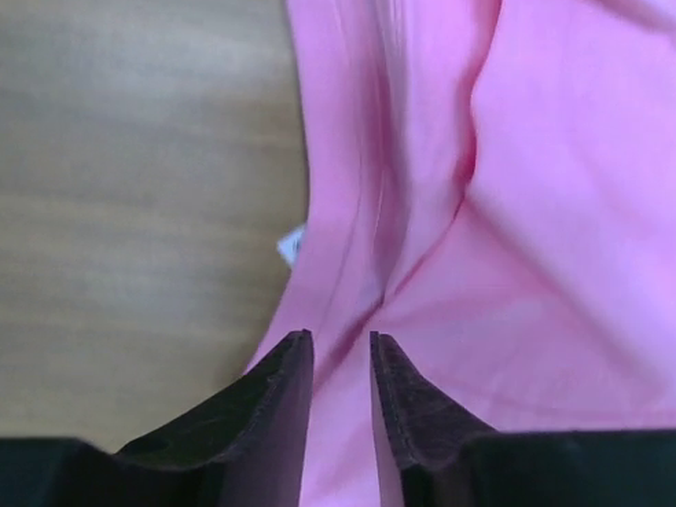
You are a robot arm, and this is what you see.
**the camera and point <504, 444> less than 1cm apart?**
Nope

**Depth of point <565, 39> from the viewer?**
16.7cm

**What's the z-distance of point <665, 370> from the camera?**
19.0cm

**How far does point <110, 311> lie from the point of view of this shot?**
18.0cm

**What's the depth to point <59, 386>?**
18.4cm

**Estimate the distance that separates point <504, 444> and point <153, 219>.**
15.9cm

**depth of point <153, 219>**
17.4cm

